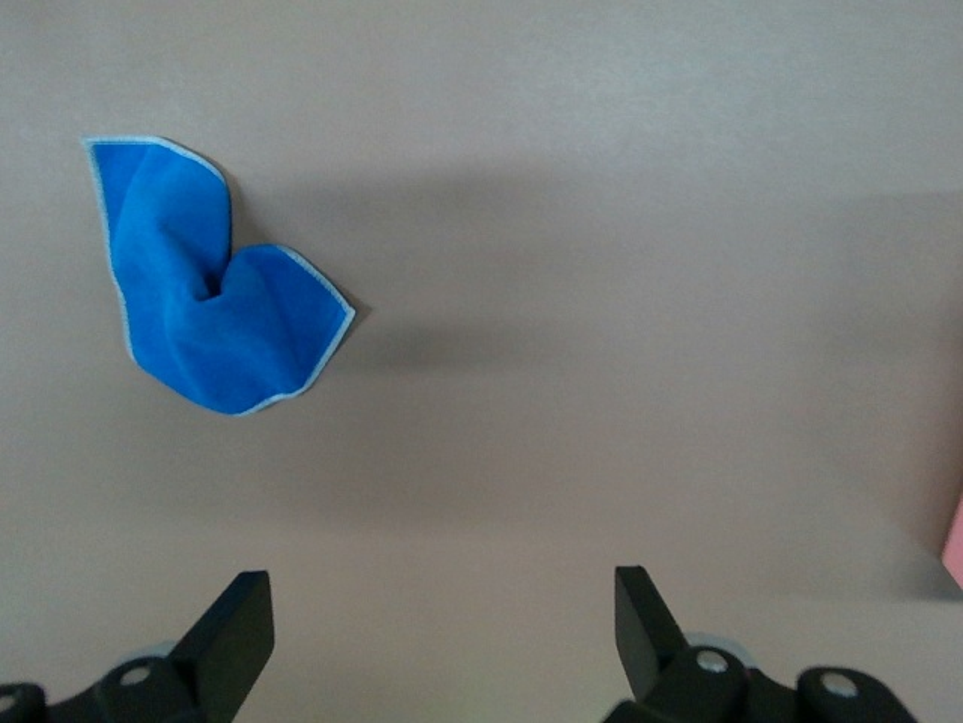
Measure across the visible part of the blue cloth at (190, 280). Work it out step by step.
Real size ≈ 21.8 cm
Endpoints: (95, 185), (300, 390)
Size in pixels = √((300 - 95)² + (390 - 185)²) = 290 px
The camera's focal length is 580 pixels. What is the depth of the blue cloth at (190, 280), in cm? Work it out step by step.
Distance = focal length · real size / size in pixels = 580 · 21.8 / 290 = 43.6 cm
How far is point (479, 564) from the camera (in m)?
0.527
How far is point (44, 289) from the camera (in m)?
0.479
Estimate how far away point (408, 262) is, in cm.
43.5
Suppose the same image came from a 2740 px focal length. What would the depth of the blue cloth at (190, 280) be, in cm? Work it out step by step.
Distance = focal length · real size / size in pixels = 2740 · 21.8 / 290 = 206.0 cm
